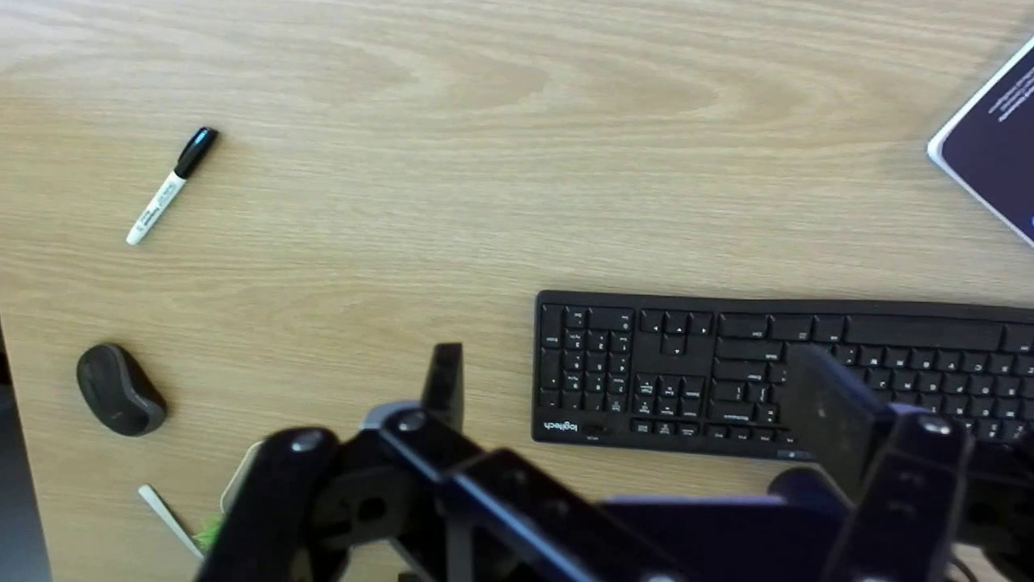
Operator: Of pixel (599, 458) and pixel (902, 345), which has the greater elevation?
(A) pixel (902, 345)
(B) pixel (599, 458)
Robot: (A) pixel (902, 345)
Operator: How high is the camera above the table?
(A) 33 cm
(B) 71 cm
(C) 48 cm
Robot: (C) 48 cm
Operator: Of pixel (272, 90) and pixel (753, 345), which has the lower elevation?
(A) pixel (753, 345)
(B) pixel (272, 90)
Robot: (B) pixel (272, 90)
